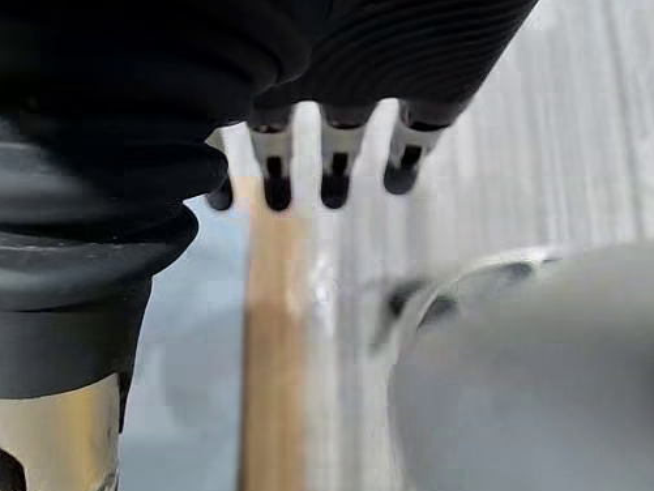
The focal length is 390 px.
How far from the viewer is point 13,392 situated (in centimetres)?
6.1

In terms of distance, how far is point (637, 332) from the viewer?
0.13 meters

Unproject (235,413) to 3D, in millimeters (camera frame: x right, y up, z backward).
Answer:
(-101, -186, -427)

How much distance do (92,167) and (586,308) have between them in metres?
0.15

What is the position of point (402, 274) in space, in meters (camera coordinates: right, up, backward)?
(0.108, -0.043, -0.594)

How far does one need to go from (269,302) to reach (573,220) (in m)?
0.41

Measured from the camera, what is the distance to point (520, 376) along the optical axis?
0.473 ft

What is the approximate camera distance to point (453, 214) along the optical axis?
0.59 metres

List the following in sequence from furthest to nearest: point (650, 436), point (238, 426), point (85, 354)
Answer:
1. point (238, 426)
2. point (650, 436)
3. point (85, 354)

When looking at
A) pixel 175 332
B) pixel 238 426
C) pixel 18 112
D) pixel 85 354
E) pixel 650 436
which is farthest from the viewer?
pixel 238 426

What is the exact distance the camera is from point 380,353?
0.58 m

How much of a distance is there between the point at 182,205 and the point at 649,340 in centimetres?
13.3

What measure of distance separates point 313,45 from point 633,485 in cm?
13.2

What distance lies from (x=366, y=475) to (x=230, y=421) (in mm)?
256

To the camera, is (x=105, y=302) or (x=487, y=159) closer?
(x=105, y=302)

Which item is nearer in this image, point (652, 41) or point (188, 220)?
point (188, 220)

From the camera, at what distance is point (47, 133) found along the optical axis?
0.152 ft

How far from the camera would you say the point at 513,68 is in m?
0.61

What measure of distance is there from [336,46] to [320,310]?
54.9 cm

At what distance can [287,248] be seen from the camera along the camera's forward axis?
0.60m

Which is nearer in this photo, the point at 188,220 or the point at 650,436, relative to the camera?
the point at 188,220

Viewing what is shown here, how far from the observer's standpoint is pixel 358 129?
0.461 feet

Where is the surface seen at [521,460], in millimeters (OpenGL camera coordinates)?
(61, -68, -132)
